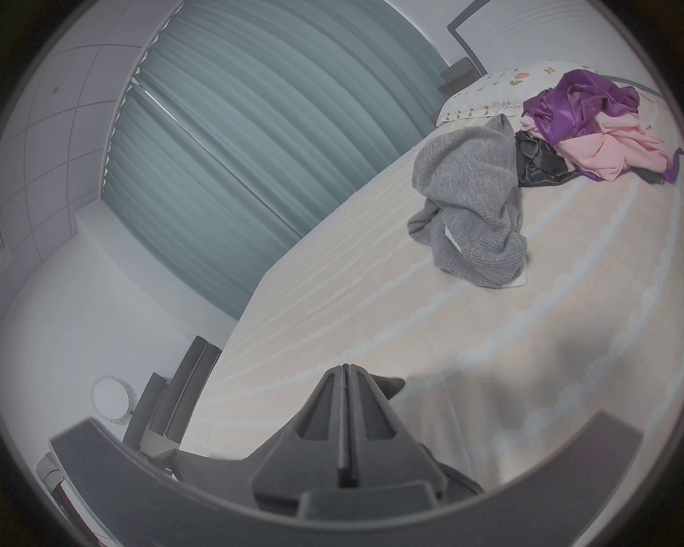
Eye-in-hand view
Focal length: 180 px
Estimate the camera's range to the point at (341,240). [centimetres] Approximately 57.8 centimetres.
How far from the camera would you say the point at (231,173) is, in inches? The point at (231,173) sits about 47.6 inches away.
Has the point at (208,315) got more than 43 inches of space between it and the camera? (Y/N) Y
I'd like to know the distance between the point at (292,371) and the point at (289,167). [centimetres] Straight line: 133.1 centimetres.
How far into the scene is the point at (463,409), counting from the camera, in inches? 4.4 inches, roughly.
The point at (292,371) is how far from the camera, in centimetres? Close to 30.6 centimetres.
